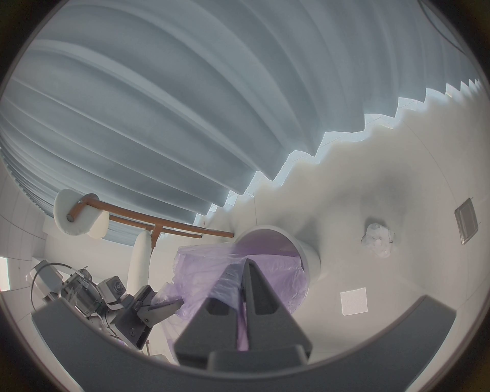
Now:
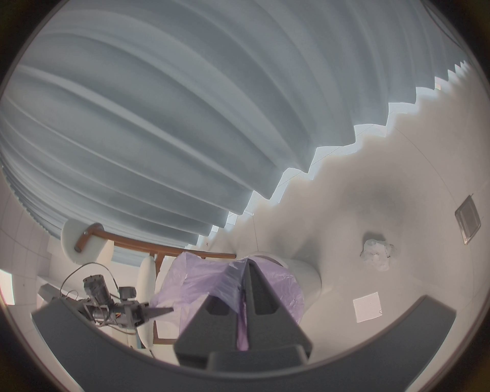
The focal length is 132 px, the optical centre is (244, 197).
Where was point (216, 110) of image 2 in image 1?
[229, 80]
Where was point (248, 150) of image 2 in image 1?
[257, 126]
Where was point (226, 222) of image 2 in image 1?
[225, 202]
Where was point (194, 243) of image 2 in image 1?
[191, 222]
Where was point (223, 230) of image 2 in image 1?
[221, 210]
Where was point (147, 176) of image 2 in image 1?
[150, 145]
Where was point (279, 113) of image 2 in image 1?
[294, 90]
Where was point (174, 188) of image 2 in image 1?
[177, 159]
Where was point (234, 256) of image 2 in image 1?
[232, 234]
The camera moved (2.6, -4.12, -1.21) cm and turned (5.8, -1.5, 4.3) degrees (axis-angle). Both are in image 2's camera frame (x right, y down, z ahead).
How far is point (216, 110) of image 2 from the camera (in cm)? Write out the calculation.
Same point in image 1: (229, 80)
Lens distortion: too large to triangulate
Depth ≈ 36.8 cm
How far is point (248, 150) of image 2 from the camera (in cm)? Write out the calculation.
Same point in image 1: (257, 126)
Lens distortion: too large to triangulate
Depth ≈ 48.0 cm
